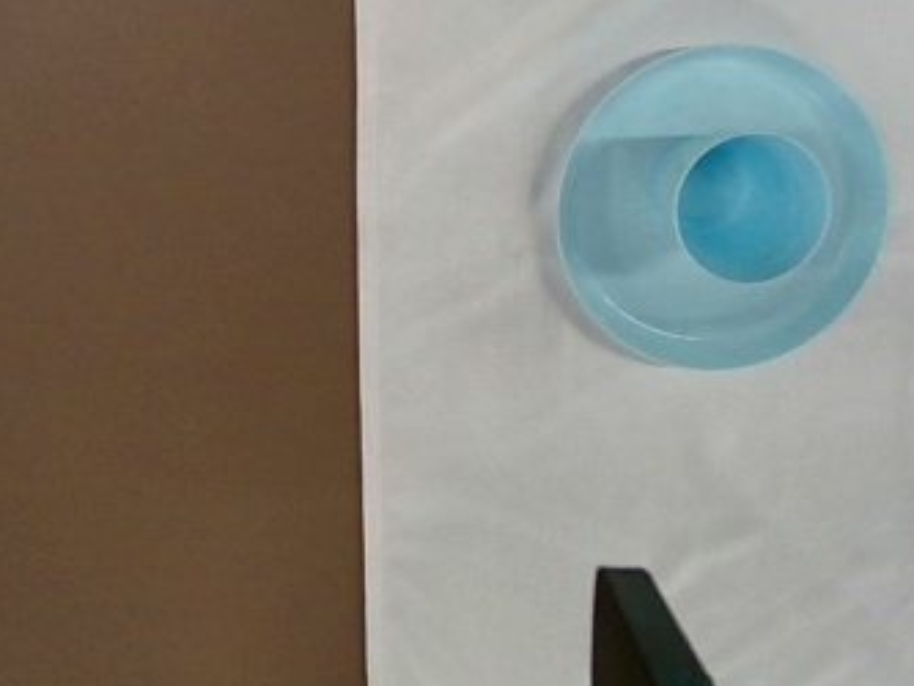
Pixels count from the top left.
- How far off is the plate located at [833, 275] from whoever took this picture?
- ~60.3 cm.
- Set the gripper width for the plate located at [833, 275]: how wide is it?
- ~18.7 cm.
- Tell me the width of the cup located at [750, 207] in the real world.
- ~7.8 cm.
